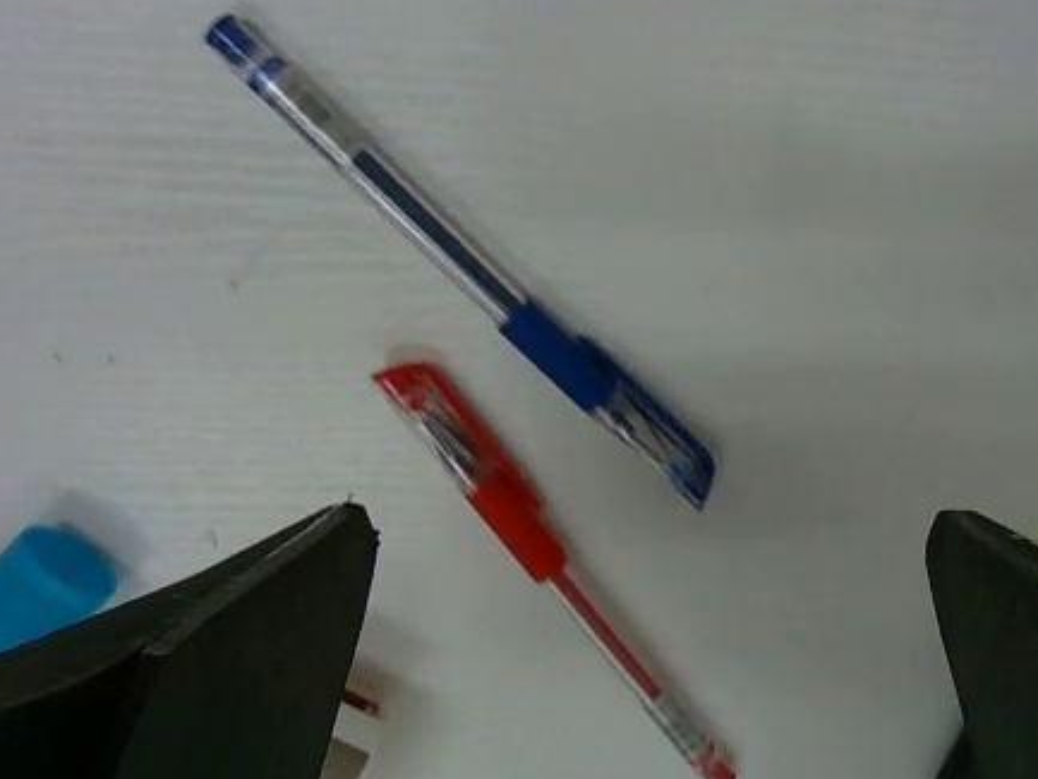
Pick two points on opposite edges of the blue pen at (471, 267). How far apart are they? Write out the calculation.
Physical span ~ 14.5 cm
Endpoints: (211, 28), (708, 485)
Span in pixels = sqrt((708 - 211)**2 + (485 - 28)**2) = 675 px
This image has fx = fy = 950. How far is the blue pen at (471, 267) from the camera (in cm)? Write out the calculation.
Depth = focal length * physical span / span in pixels = 950 * 14.5 / 675 = 20.4 cm
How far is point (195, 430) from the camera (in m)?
0.225
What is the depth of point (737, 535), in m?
0.237
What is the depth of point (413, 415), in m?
0.219
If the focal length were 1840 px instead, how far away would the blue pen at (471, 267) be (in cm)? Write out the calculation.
Depth = focal length * physical span / span in pixels = 1840 * 14.5 / 675 = 39.5 cm
